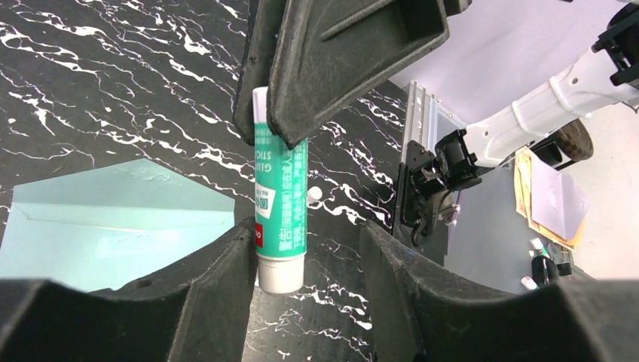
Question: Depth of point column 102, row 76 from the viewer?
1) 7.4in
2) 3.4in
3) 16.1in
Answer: 3)

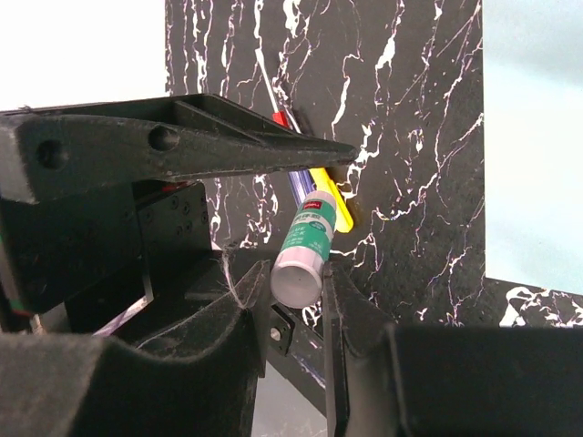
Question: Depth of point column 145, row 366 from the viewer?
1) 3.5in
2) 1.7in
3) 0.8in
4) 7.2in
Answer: 2)

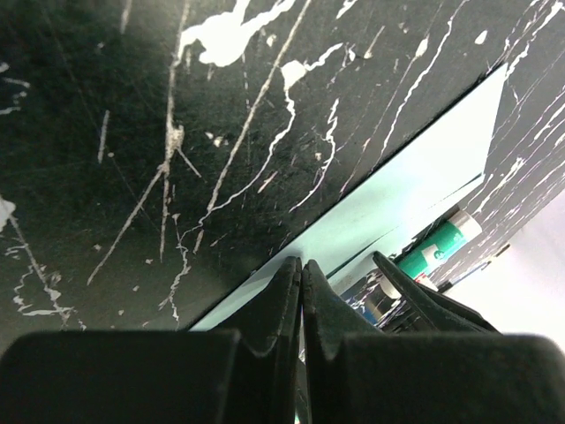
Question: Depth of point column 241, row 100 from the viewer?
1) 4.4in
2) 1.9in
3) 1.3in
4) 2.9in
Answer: 4)

